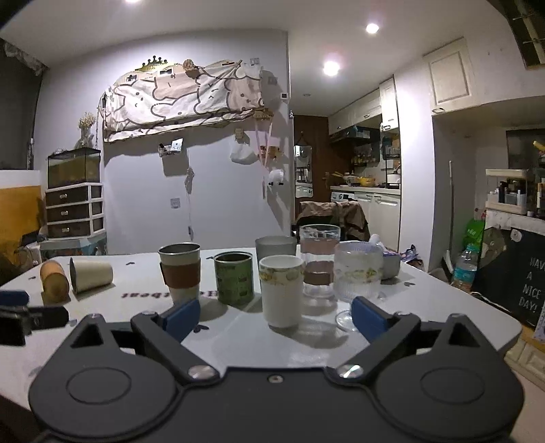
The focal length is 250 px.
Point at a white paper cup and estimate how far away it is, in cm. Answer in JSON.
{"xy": [281, 273], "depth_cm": 33.5}
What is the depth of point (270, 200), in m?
1.42
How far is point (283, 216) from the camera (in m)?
1.45
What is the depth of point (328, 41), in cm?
134.1
